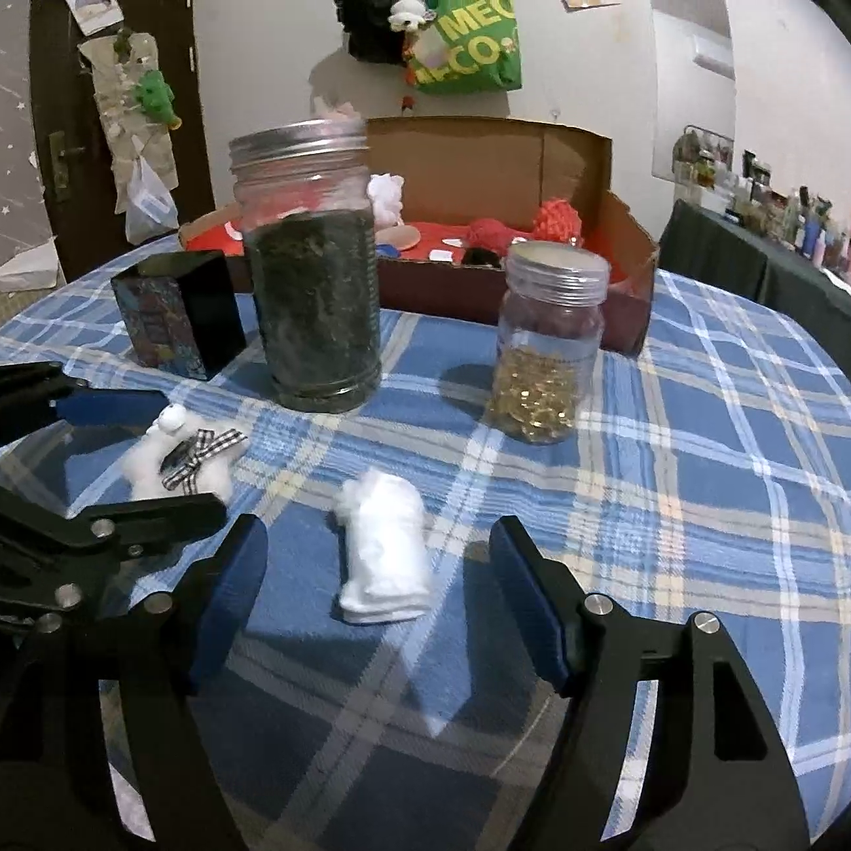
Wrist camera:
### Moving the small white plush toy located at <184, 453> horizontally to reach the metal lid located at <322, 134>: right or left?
right

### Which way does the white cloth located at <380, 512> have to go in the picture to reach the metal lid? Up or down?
up

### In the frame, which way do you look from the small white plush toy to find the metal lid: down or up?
up

